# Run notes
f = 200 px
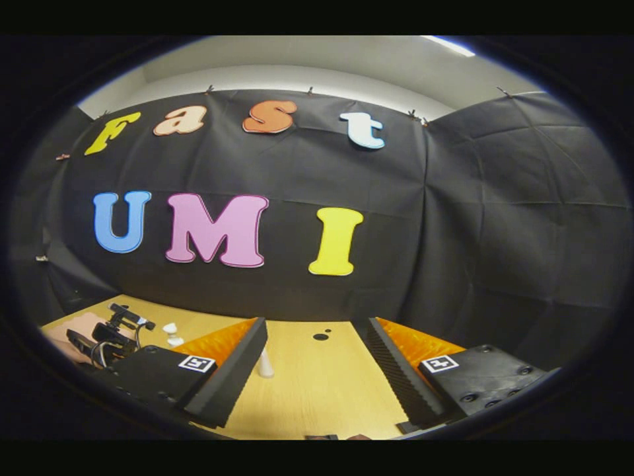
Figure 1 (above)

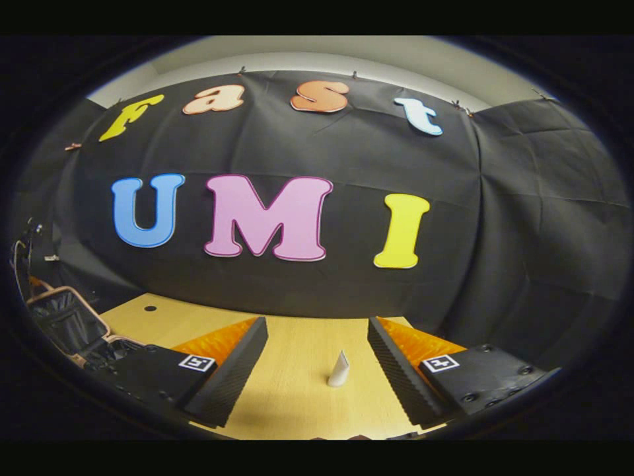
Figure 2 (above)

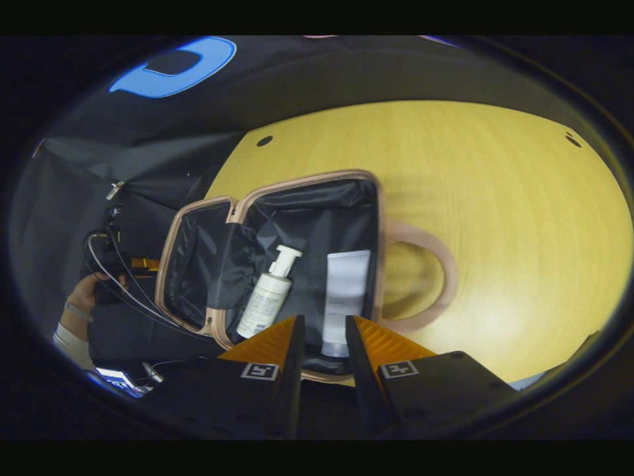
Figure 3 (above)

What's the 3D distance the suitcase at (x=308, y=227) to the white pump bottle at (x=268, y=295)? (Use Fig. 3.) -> roughly 132mm
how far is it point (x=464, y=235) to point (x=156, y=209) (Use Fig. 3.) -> Roughly 955mm.
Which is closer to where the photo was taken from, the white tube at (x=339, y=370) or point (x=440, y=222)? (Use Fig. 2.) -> The white tube at (x=339, y=370), I think.
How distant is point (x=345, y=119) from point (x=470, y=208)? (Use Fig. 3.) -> I get 372mm.
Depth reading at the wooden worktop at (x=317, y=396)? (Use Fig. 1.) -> Estimated at 334mm.
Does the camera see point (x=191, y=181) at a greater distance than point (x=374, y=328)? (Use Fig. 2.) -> yes
